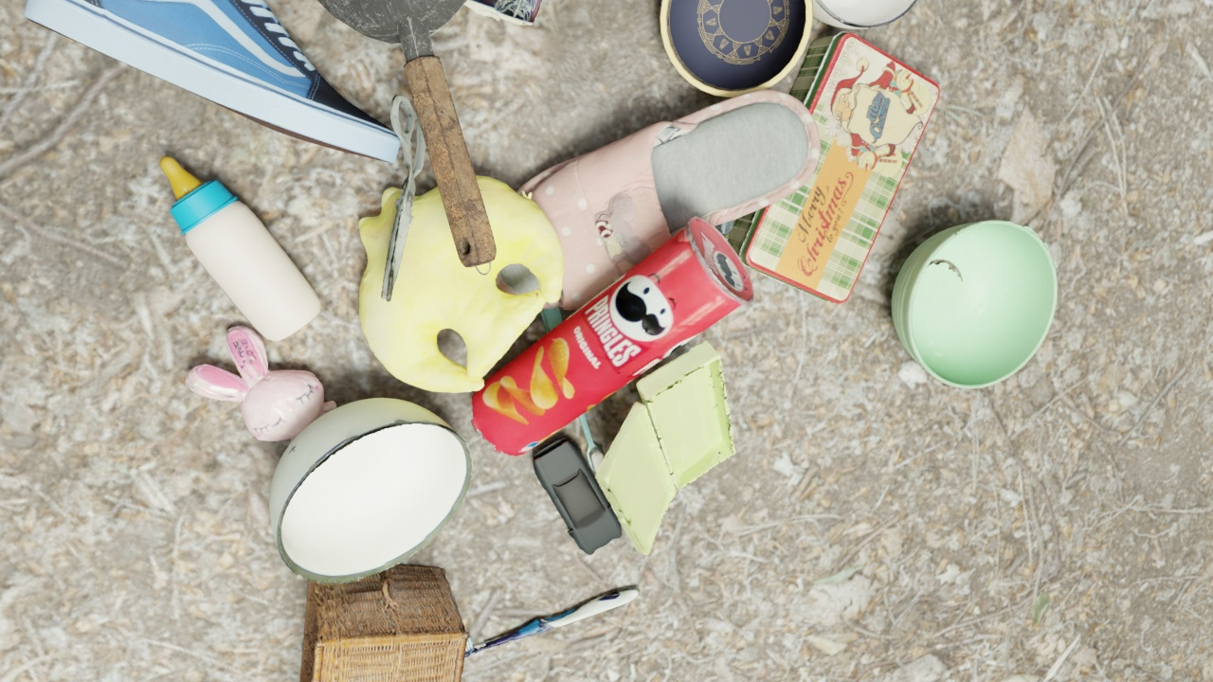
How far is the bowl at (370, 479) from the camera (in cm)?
66.2
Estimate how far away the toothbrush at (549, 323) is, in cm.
73.6
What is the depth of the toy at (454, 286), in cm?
64.7
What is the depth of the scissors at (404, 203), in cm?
62.2
